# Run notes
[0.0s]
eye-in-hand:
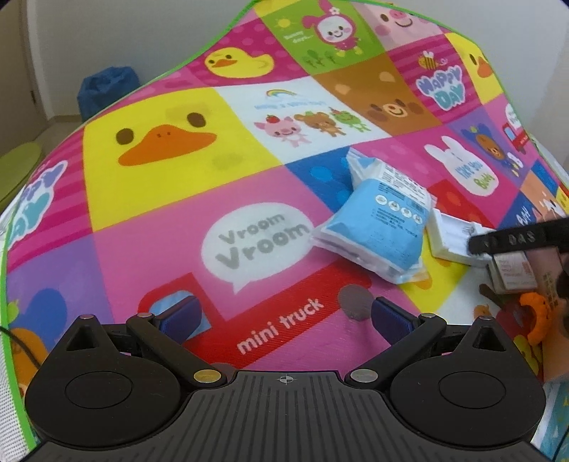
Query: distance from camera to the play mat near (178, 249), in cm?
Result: About 19 centimeters from the camera.
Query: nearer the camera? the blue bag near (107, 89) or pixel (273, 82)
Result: Pixel (273, 82) is closer to the camera.
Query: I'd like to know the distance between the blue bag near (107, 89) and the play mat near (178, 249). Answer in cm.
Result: Close to 121 centimeters.
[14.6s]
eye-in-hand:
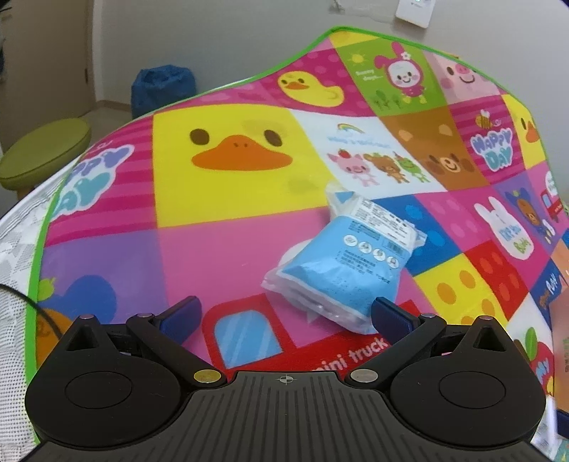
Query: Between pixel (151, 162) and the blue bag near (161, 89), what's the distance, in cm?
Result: Around 109 centimeters.
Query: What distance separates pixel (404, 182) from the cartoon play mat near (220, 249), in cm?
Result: About 26 centimeters apart.
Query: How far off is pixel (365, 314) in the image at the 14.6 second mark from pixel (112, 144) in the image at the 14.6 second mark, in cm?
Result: Around 29 centimeters.
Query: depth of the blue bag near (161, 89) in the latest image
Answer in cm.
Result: I'd estimate 101 centimeters.
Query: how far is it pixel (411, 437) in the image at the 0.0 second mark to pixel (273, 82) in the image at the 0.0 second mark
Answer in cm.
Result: Straight line: 47 centimeters.
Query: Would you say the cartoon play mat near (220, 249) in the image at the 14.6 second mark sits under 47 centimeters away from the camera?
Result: Yep.
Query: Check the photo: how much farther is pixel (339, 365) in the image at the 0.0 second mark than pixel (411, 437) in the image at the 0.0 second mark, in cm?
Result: Pixel (339, 365) in the image at the 0.0 second mark is farther by 11 centimeters.
